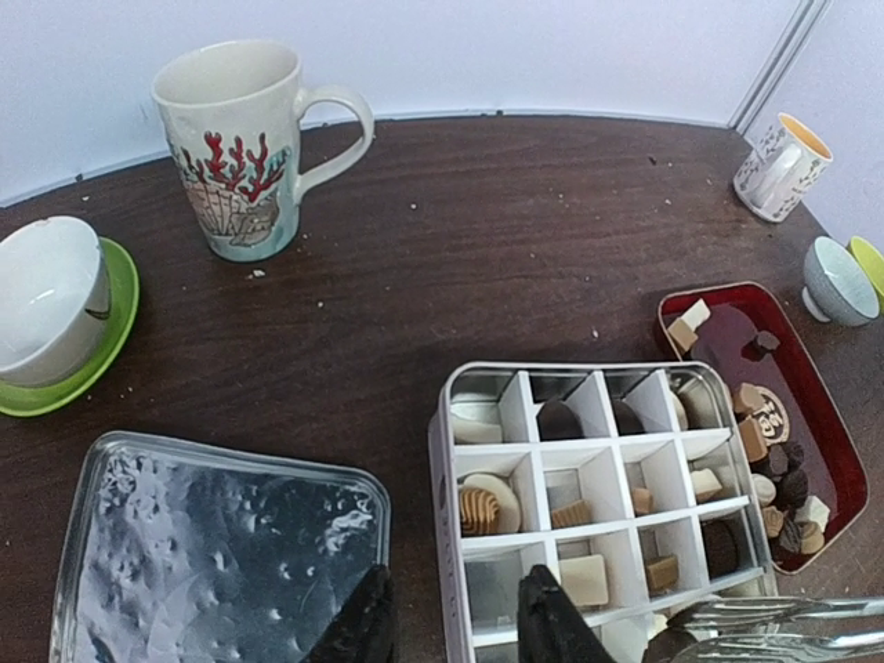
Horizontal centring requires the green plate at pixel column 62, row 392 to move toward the right.
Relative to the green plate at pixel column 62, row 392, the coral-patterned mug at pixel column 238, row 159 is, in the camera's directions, 12.4 cm to the right, 13.6 cm up and 1.1 cm forward.
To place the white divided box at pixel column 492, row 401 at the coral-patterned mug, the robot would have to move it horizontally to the left in the image.
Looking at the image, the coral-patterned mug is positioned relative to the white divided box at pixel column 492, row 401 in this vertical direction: up.
